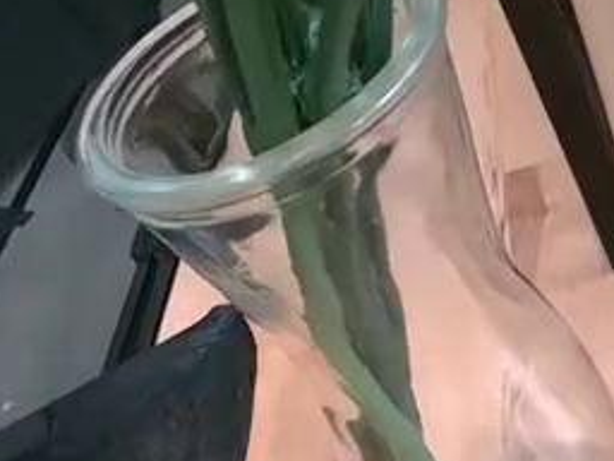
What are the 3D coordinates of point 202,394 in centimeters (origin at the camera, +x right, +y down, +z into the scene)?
(-1.1, 1.8, 9.0)

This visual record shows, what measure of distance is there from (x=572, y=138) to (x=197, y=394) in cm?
12.5

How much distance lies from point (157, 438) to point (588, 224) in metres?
0.185

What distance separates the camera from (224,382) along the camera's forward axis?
9.6cm

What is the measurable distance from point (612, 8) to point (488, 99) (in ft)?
0.216

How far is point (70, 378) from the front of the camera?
1.704 meters

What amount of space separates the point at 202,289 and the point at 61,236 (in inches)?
74.56

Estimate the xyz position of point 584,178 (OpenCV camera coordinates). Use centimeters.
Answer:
(7.1, -1.3, 19.0)

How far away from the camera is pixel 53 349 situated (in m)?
1.806

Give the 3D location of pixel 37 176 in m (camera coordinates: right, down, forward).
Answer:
(-0.763, -0.160, 2.424)

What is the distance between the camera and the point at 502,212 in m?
0.256

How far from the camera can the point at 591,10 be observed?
1.001 ft

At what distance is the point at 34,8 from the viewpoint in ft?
7.943

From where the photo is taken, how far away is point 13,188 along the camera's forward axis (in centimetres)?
244.8

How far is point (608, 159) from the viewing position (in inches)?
7.27

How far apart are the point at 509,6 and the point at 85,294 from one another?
71.77 inches

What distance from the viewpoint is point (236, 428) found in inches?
3.96

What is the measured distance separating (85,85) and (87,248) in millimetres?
765
